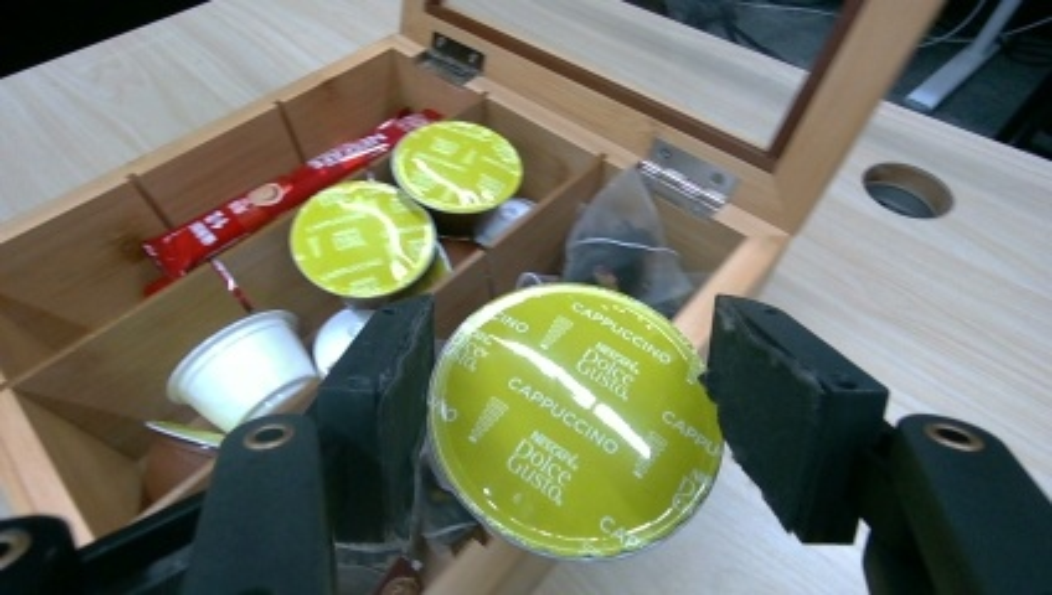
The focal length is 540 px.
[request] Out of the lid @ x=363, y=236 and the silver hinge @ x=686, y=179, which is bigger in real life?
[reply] The lid
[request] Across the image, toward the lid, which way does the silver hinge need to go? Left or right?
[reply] Left
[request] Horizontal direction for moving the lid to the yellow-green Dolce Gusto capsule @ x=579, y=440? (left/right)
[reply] Right
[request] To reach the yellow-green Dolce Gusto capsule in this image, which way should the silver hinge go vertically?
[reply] Down
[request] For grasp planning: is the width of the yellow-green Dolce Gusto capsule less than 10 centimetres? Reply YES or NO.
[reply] YES
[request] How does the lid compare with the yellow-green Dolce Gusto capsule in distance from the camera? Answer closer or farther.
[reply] Farther
